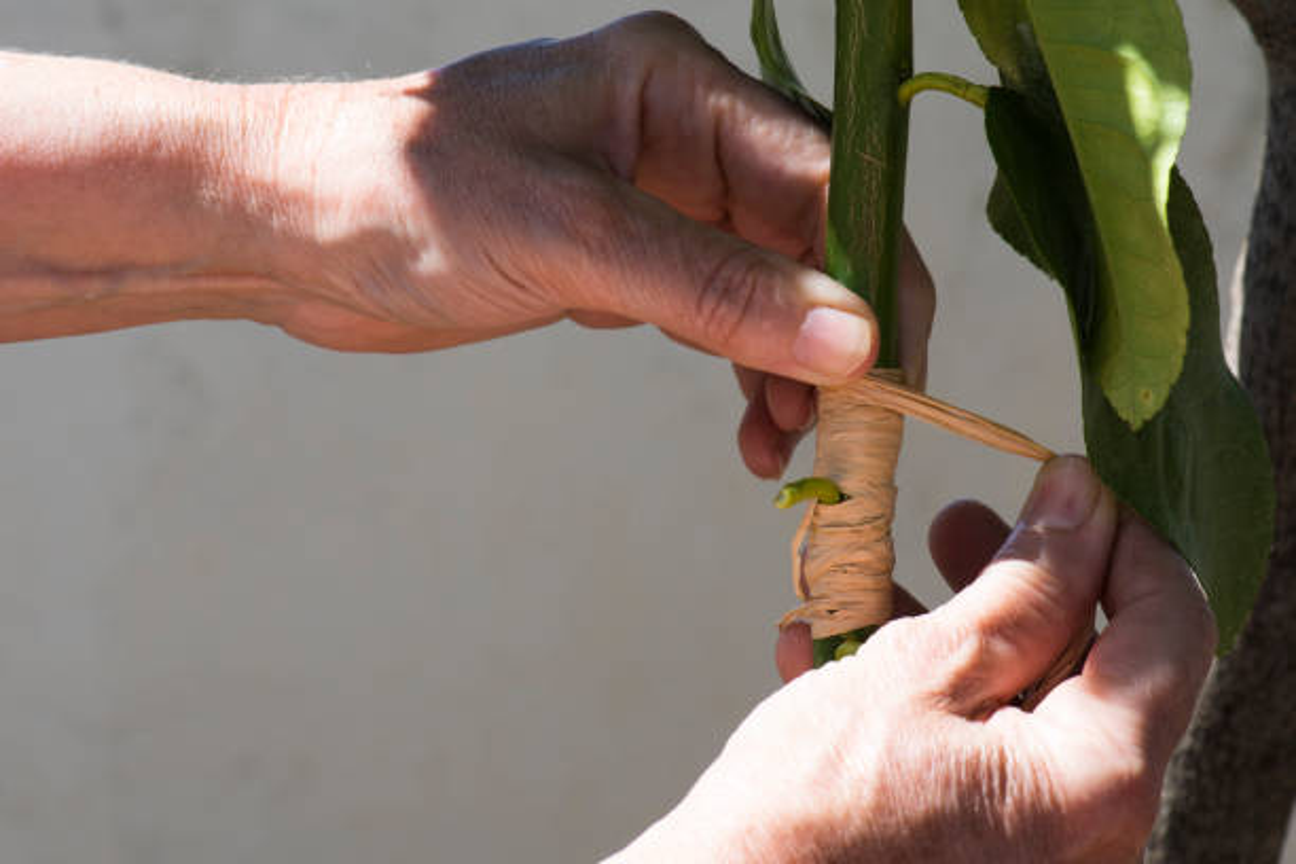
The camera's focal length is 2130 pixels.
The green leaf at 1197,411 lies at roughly forty-five centimetres from the camera.
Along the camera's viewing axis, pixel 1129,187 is forty-one centimetres out.
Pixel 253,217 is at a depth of fifty-seven centimetres.
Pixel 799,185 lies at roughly sixty centimetres from the camera.
